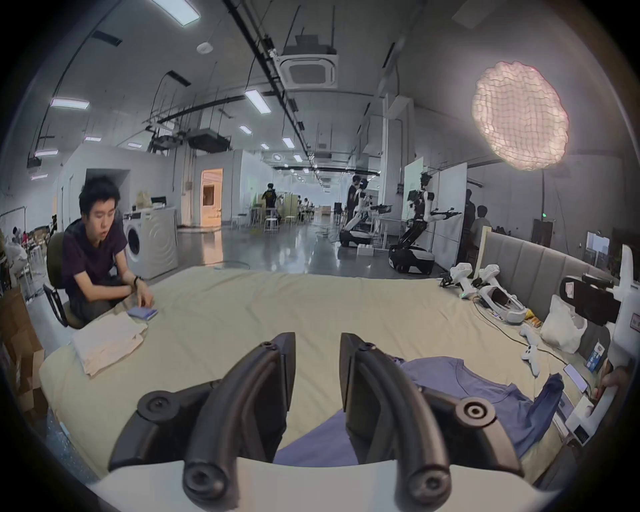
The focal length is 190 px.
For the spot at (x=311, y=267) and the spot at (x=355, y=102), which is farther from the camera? spot at (x=355, y=102)
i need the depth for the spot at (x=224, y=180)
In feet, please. 19.9
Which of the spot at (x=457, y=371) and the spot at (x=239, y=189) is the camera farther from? spot at (x=239, y=189)
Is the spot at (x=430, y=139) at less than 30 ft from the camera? yes
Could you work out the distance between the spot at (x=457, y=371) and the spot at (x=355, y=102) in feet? 23.7
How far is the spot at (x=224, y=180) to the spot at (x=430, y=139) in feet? 25.3
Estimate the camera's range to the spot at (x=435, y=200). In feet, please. 10.2
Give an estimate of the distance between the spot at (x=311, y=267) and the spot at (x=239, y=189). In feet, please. 16.2
